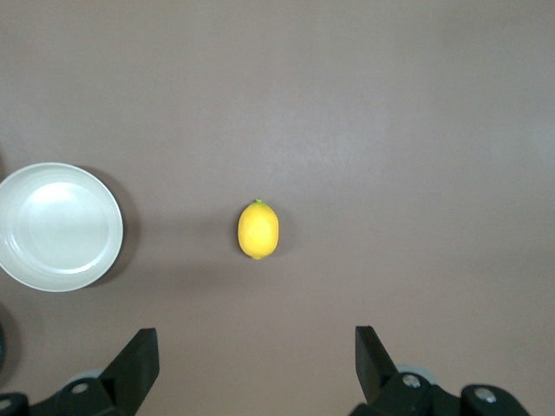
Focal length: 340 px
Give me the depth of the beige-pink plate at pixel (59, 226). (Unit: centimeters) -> 52.0
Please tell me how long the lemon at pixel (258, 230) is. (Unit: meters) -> 0.092
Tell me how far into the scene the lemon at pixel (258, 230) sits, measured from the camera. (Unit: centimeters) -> 49.5
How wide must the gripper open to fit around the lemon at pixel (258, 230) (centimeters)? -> 6.5
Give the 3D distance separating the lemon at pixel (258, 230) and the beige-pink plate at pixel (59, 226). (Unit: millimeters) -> 315
